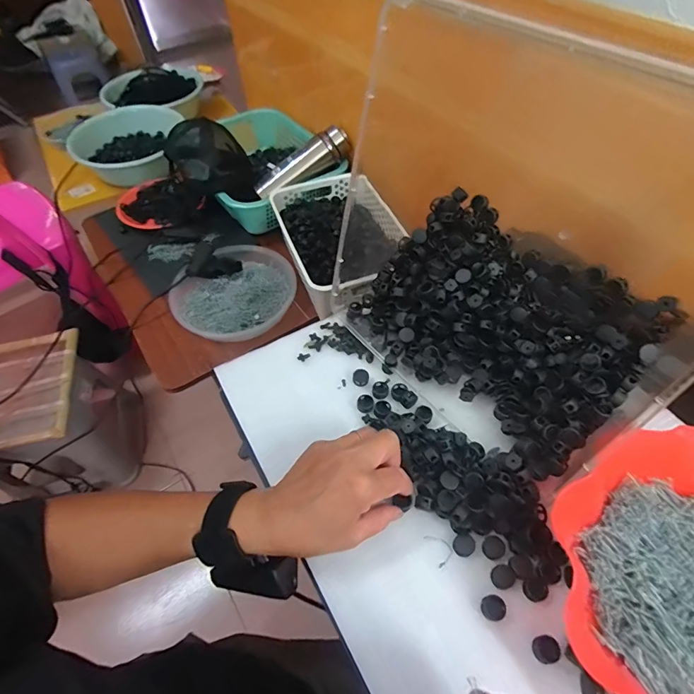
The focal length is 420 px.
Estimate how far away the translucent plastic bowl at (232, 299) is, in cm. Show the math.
Endpoints: (168, 293), (296, 293)
True span ≈ 24.7 cm
Apparent span = 296 - 168 = 128 px
Distance = focal length · true span / apparent span = 420 · 24.7 / 128 = 81.0 cm
